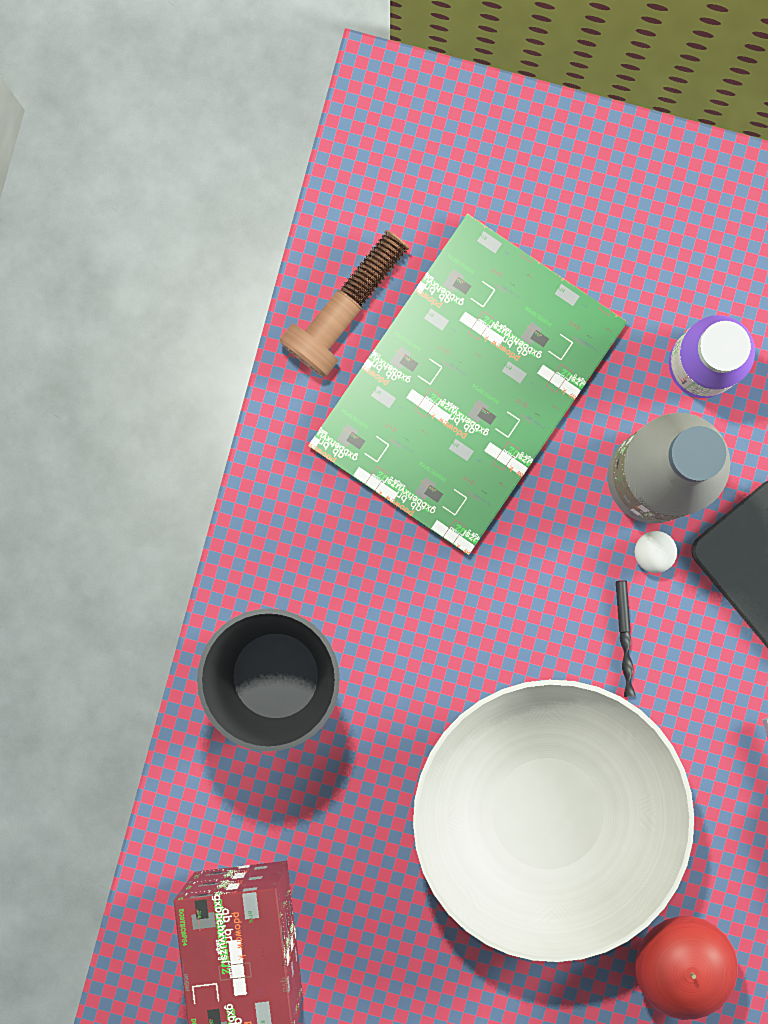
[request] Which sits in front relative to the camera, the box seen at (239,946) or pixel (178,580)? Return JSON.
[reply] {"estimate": "box seen at (239,946)"}
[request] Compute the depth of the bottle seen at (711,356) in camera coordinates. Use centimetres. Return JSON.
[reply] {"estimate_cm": 151}
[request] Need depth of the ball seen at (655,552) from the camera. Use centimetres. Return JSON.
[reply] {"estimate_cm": 158}
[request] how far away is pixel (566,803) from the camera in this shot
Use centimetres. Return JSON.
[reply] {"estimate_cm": 159}
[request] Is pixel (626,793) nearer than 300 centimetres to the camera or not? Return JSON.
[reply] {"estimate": true}
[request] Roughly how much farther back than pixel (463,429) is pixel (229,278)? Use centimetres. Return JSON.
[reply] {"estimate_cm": 75}
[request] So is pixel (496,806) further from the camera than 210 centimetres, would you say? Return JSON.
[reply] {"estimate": false}
